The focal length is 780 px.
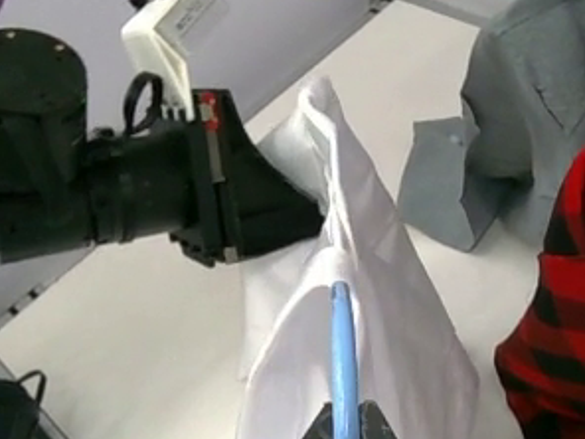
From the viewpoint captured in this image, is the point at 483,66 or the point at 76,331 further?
the point at 76,331

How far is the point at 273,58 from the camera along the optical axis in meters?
1.113

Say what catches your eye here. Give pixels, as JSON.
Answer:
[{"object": "blue wire", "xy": [344, 352]}, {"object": "steep peak", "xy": [368, 254]}]

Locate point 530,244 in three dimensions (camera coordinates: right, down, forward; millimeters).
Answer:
(238, 24, 759)

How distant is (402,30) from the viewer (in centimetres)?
106.9

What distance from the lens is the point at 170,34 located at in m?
0.427

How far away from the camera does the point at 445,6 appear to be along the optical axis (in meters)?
1.076

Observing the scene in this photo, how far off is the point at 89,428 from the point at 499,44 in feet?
1.769

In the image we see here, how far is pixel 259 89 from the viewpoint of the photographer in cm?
111.9

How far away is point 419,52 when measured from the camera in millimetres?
1023

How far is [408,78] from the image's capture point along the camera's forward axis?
99.6 centimetres

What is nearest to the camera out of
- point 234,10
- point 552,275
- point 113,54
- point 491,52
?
point 552,275

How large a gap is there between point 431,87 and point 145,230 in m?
0.608

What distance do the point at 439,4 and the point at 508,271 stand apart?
48.3 cm

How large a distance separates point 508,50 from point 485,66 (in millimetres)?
46

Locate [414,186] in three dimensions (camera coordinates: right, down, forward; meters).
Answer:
(0.134, -0.035, 0.850)

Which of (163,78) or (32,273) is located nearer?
(163,78)

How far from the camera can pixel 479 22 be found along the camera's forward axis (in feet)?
3.388
